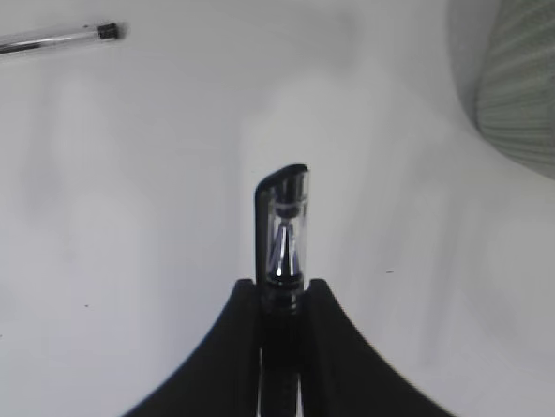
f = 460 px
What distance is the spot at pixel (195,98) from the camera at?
25 centimeters
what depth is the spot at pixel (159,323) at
26 centimeters
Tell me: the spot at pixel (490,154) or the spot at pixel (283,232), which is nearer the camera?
the spot at pixel (283,232)
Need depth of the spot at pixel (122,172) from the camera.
25 centimeters
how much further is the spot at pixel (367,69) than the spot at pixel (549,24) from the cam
6 centimeters
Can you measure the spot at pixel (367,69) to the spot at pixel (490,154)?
9 centimeters
